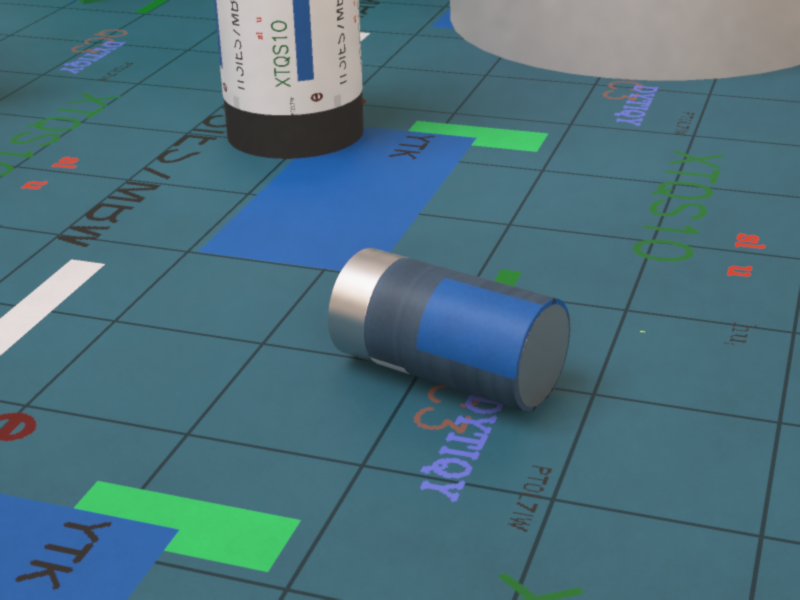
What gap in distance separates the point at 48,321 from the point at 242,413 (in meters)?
0.070

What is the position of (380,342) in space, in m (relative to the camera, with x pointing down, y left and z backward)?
(0.010, 0.004, -0.304)

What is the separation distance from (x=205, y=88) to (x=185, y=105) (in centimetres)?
1.8

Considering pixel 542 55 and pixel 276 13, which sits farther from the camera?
pixel 542 55

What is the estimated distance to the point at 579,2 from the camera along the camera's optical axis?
0.485m

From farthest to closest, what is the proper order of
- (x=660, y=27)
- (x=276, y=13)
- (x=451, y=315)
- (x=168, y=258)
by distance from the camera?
(x=660, y=27) > (x=276, y=13) > (x=168, y=258) > (x=451, y=315)

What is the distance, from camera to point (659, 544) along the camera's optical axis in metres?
0.258

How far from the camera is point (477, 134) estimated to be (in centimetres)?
44.8

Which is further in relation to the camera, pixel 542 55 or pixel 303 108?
pixel 542 55

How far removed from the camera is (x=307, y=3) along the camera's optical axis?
1.348ft

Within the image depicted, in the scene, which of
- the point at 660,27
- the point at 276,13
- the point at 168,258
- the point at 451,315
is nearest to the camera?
the point at 451,315

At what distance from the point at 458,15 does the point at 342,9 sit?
0.131m

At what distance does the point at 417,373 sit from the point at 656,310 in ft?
0.234

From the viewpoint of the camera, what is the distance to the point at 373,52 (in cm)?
52.8

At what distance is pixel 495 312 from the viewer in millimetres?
290

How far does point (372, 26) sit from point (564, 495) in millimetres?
327

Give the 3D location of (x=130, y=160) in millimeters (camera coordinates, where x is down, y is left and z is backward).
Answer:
(-45, 88, -436)

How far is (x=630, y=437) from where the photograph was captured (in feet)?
0.952

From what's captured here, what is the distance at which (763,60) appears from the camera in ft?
1.613

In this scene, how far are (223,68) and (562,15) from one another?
133mm

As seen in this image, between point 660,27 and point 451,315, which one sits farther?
point 660,27

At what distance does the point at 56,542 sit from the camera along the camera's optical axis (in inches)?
10.38

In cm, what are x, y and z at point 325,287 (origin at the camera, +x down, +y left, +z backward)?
(-0.3, 2.0, -35.5)
